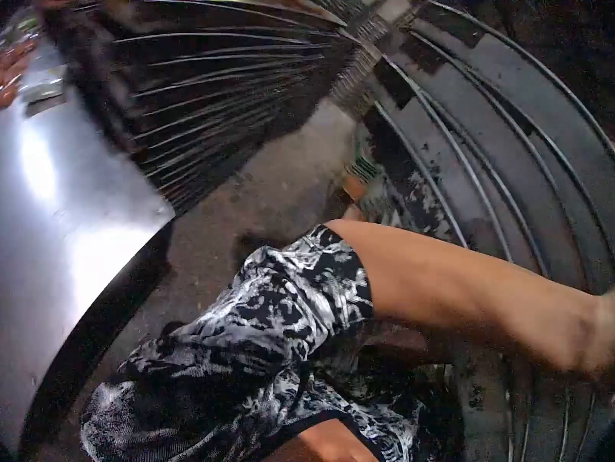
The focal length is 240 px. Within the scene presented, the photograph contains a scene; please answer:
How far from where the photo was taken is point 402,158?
274 mm

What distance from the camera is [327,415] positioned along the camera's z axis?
0.547 ft

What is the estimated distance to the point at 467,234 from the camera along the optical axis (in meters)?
0.187

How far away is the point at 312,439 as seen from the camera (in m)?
0.137

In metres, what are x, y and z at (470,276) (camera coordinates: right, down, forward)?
(0.088, 0.024, 0.104)

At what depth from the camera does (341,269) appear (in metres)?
0.146

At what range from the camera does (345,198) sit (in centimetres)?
229.0

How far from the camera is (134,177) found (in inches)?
20.29

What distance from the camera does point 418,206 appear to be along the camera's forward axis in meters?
0.249

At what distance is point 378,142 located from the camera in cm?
31.9

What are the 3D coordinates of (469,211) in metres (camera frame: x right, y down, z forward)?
(0.155, -0.019, 0.187)
